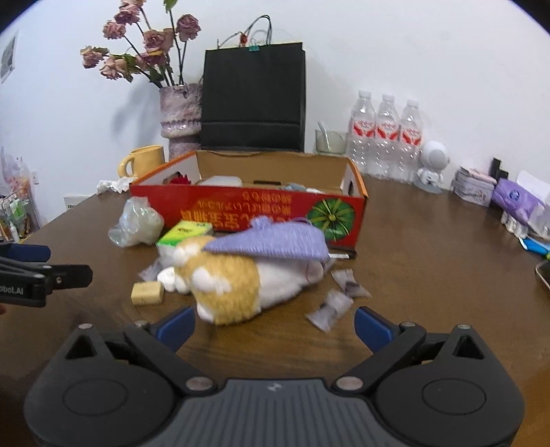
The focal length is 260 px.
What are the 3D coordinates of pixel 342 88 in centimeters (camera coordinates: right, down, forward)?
(17.6, -41.9, 56.1)

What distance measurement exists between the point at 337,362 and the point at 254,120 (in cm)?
55.1

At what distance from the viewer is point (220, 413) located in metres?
0.045

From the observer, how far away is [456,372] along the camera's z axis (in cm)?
5.1

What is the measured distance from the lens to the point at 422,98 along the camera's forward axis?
1.683ft

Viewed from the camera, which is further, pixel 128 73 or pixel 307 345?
pixel 128 73

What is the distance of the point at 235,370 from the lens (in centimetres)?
17.5

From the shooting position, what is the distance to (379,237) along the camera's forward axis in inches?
13.74

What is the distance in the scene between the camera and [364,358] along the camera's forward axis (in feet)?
0.603

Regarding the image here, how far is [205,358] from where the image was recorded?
0.183m

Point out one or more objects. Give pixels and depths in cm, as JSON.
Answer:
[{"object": "yellow-and-white plush toy", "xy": [226, 281], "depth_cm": 18.3}, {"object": "yellow block", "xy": [148, 292], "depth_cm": 22.5}, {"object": "shiny crumpled bag", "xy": [136, 224], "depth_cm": 28.3}, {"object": "purple knitted pouch", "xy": [271, 240], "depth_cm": 20.1}, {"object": "red cardboard box", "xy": [240, 206], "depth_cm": 31.5}, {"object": "green tissue pack", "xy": [183, 230], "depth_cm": 31.3}]

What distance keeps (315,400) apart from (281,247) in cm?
14.7

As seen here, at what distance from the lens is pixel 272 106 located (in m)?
0.528

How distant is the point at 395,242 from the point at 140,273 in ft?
1.098

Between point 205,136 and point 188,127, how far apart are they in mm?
62

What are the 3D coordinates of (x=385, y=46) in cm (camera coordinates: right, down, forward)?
(28.6, -52.3, 46.3)

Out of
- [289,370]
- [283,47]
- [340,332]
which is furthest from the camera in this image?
[283,47]

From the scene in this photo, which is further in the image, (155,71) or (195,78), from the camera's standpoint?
(195,78)
